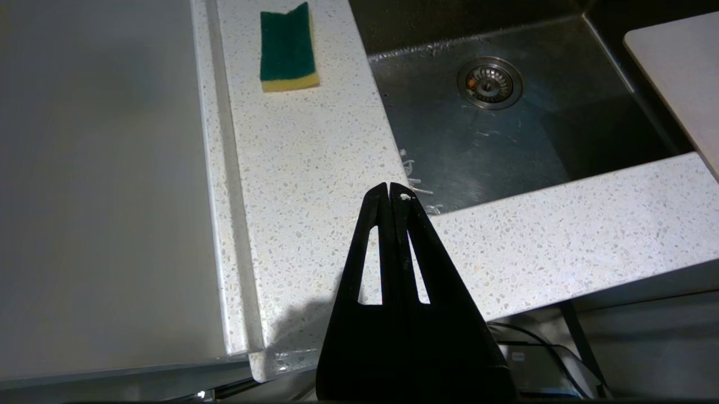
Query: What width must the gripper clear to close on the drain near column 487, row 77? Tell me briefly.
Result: Close to 11.7 centimetres.
